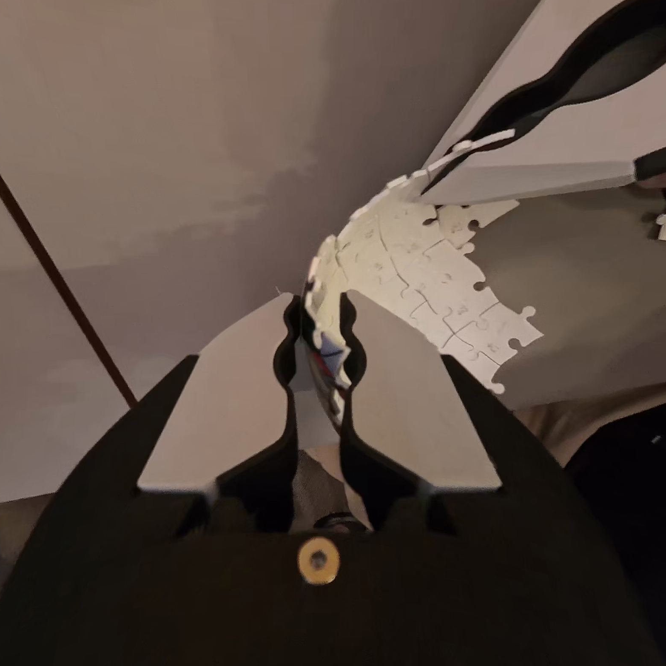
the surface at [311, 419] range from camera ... 232mm.
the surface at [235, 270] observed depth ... 170mm.
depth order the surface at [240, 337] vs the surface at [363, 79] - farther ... The surface at [363, 79].
